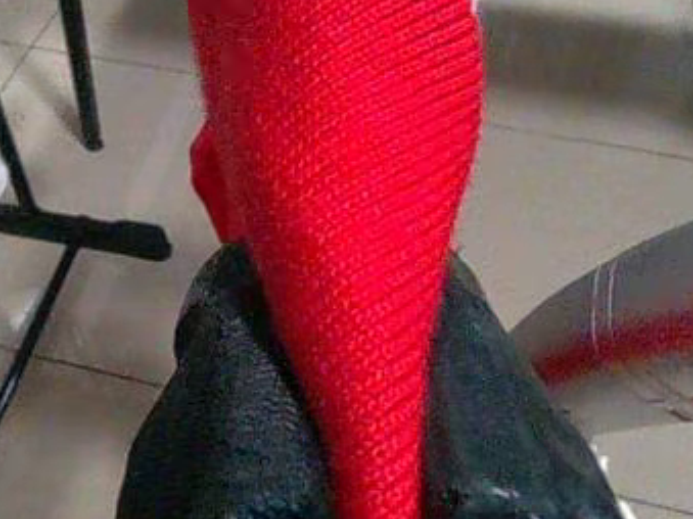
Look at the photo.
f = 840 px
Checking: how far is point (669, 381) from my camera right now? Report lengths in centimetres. 42.5
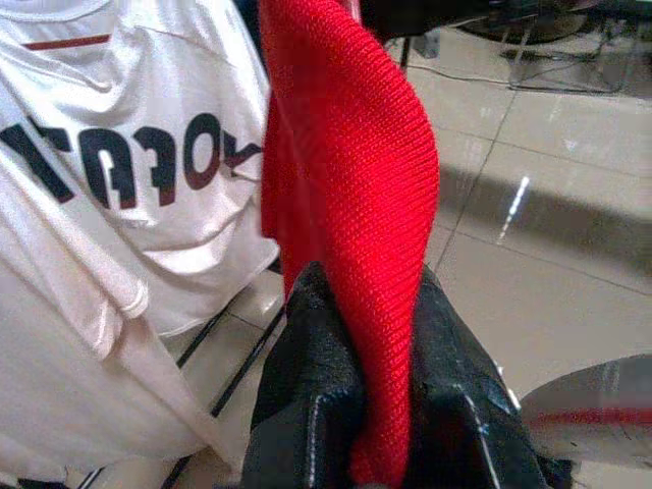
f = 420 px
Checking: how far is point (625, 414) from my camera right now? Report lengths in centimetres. 35.2
